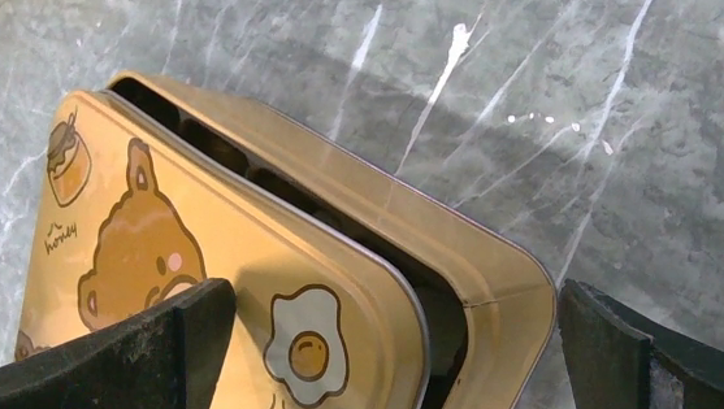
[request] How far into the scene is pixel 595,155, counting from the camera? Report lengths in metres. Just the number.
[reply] 0.168
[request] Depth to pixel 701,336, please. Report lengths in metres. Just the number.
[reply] 0.148
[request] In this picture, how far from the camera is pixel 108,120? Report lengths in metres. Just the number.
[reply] 0.200
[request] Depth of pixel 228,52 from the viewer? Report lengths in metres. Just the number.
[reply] 0.275
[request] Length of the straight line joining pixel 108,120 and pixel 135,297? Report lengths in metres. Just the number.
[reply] 0.061
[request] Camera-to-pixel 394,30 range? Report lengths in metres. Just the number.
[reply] 0.217
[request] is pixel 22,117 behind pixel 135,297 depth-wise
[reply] Yes
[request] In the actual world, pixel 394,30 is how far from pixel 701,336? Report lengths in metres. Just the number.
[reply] 0.149
